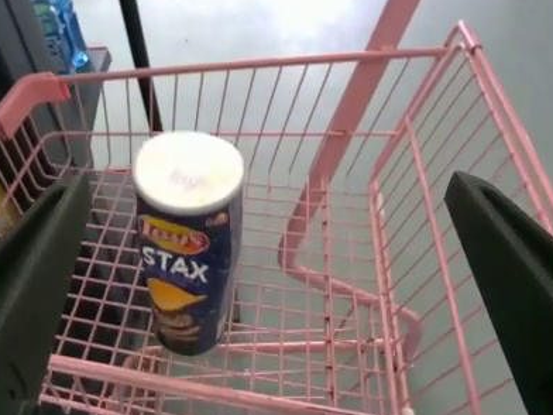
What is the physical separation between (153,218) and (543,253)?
185 millimetres

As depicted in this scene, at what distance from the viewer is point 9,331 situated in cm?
7.3

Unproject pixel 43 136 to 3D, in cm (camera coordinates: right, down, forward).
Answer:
(-23.9, -7.3, 45.2)

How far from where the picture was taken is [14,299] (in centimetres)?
7.5

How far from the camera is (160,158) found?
243mm

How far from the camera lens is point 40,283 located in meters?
0.085

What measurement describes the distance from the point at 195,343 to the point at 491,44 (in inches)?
69.38

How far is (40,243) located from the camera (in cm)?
8.7

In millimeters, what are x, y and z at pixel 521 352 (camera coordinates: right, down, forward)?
(47, 28, 96)

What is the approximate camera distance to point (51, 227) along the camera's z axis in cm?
9.1

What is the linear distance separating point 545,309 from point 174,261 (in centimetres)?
20.6

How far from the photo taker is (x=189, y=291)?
286 millimetres

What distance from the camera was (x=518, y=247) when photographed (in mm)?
98

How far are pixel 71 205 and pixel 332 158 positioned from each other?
0.409 metres

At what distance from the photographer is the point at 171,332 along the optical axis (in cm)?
33.4

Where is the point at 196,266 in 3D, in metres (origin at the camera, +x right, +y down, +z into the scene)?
(-0.047, 0.034, 0.265)

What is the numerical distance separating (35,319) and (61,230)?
0.020 meters
